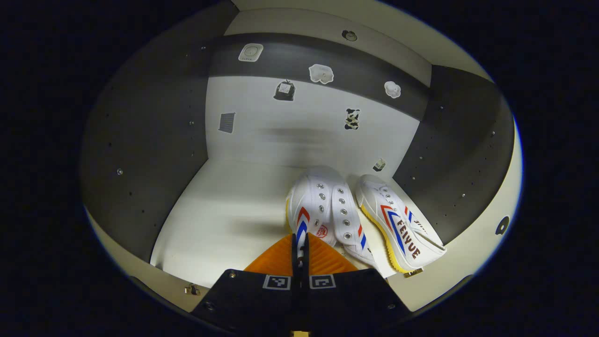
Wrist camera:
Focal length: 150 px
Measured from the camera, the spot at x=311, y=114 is 10 inches away.
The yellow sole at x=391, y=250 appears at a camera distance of 6 inches.
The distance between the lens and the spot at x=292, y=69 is 8 inches.
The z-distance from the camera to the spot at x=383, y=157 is 13 inches.
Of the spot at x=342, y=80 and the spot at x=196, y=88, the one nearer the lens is the spot at x=196, y=88.
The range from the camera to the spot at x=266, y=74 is 8 inches.
